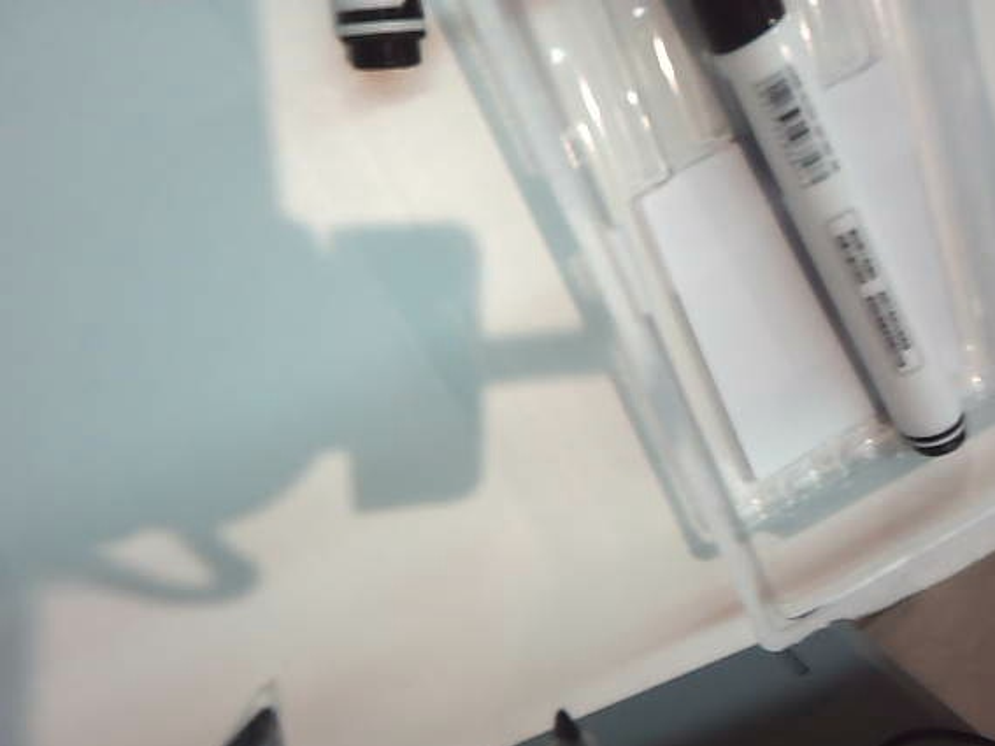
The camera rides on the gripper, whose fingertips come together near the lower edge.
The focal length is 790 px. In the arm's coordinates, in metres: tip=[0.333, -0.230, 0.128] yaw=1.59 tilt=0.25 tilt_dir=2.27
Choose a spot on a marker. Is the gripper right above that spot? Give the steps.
Marker: at (746, 30)
Spot straight below the gripper: (372, 452)
Error right in the picture ≈ 0.067 m
Error up in the picture ≈ 0.086 m
Picture right, in the arm's axes = (cos(yaw), sin(yaw)) = (cos(1.59), sin(1.59)) = (-0.019, 1.000)
Picture up, in the arm's axes = (-sin(yaw), cos(yaw)) = (-1.000, -0.019)
Move = error right · picture right + error up · picture up = 0.067 · (-0.019, 1.000) + 0.086 · (-1.000, -0.019) = (-0.087, 0.065) m
New position = tip + move = (0.333, -0.230) + (-0.087, 0.065) = (0.246, -0.165) m
Distance to move = √((-0.087)² + 0.065²) = 0.109 m
Lined up (within 0.02 m)? 0.109 ≥ 0.02, so no
